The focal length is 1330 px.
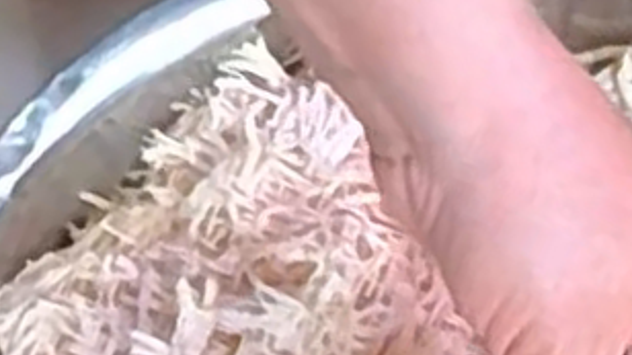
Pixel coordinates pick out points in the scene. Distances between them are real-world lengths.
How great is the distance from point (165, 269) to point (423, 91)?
0.465 feet

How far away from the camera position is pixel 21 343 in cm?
38.8

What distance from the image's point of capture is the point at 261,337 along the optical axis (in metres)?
0.363

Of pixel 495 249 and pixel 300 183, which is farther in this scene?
pixel 300 183

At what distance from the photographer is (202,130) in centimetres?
40.7

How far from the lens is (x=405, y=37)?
0.277 m

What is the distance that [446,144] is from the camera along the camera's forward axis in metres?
0.281

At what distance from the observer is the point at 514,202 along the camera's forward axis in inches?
10.81

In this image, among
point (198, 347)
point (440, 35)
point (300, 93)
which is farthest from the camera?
point (300, 93)

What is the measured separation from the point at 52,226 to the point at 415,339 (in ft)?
0.399

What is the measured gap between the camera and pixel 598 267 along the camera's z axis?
27.8cm

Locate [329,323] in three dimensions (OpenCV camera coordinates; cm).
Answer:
(0.4, 4.0, 36.9)

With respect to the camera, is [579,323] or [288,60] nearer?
[579,323]

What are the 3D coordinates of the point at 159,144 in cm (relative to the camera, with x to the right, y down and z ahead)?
(-4.9, -1.0, 41.3)

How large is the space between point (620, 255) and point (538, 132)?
0.031m

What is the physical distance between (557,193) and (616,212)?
0.014 m

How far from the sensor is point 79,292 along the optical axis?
1.300ft

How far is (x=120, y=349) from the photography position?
386mm

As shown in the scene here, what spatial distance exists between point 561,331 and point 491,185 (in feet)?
0.116

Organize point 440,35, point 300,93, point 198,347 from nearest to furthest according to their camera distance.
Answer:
1. point 440,35
2. point 198,347
3. point 300,93

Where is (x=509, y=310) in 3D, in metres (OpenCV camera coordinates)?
(0.042, 0.029, 0.286)

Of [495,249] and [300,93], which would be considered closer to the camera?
[495,249]
